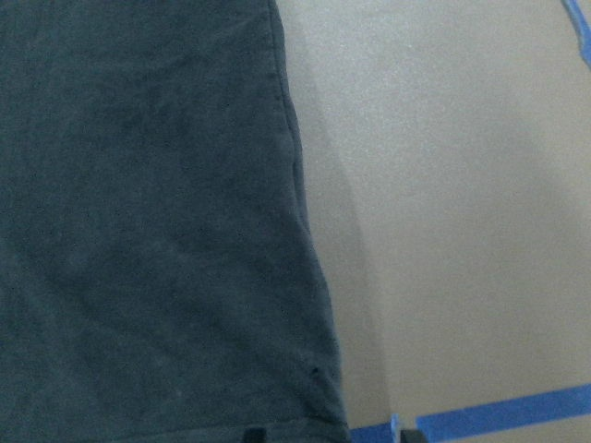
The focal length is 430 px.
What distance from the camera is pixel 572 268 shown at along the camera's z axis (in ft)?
0.561

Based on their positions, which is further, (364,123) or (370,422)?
(364,123)

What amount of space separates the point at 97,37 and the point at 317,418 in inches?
8.91

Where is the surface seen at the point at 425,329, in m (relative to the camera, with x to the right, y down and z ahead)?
(0.052, 0.044, 0.172)

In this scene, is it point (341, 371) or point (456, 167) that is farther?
point (456, 167)

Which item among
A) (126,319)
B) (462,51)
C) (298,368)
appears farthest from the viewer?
(462,51)

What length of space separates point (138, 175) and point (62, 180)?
0.134 ft

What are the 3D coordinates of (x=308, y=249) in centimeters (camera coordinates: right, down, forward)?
(0.5, 1.2, 17.2)

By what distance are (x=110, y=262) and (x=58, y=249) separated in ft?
0.092

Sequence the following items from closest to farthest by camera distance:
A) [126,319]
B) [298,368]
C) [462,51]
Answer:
[298,368]
[126,319]
[462,51]

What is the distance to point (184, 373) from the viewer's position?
17.3 centimetres

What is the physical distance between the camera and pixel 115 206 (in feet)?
0.660

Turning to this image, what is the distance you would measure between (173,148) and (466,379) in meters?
0.163

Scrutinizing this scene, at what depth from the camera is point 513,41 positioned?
0.205 meters

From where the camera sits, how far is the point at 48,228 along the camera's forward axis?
7.97 inches

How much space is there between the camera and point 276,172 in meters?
0.186

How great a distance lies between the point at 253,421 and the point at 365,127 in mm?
136

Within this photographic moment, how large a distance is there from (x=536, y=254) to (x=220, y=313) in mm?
132

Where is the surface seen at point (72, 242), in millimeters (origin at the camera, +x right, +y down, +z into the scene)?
(-104, 10, 198)

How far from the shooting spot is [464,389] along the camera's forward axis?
163 millimetres

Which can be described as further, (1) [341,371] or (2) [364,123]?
(2) [364,123]

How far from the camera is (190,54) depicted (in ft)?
0.734

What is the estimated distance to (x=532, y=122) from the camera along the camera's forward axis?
0.191m
